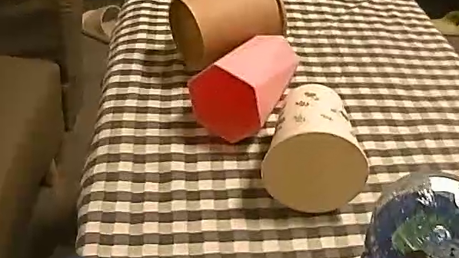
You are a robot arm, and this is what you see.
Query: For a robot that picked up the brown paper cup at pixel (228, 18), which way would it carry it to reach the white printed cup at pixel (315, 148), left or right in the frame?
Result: right
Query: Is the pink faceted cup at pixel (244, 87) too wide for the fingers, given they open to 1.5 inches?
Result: yes
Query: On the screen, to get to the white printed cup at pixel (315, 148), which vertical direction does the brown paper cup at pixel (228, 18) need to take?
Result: down
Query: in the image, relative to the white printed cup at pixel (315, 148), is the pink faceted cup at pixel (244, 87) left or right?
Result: left
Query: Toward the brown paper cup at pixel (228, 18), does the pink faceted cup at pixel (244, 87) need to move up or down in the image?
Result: up
